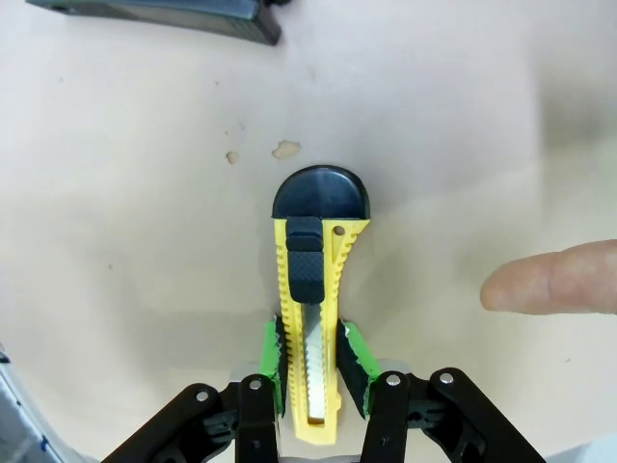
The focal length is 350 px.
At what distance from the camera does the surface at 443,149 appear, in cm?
About 12.2 cm.
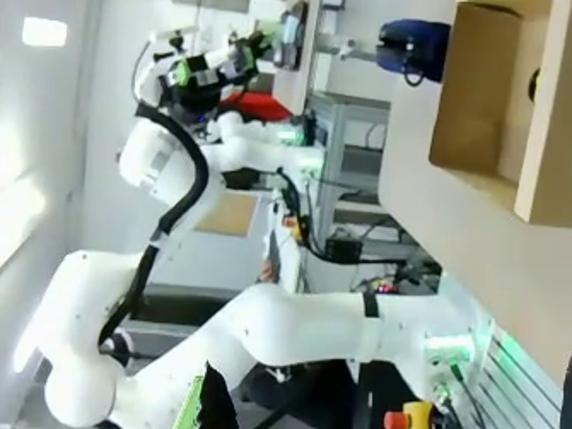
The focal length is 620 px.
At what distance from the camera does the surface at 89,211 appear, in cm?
About 646.9 cm.
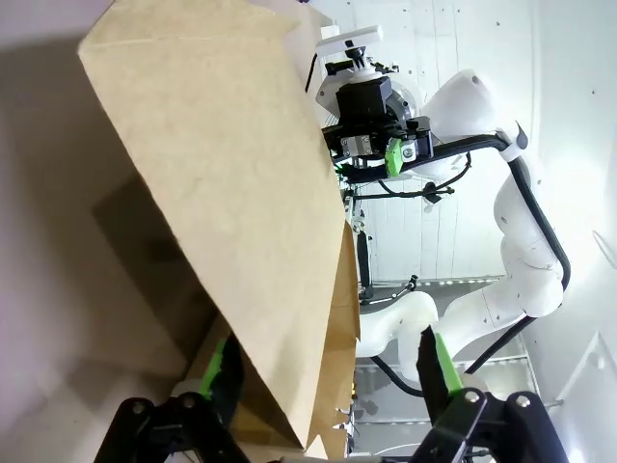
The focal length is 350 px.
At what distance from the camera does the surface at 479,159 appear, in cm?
About 303.8 cm.
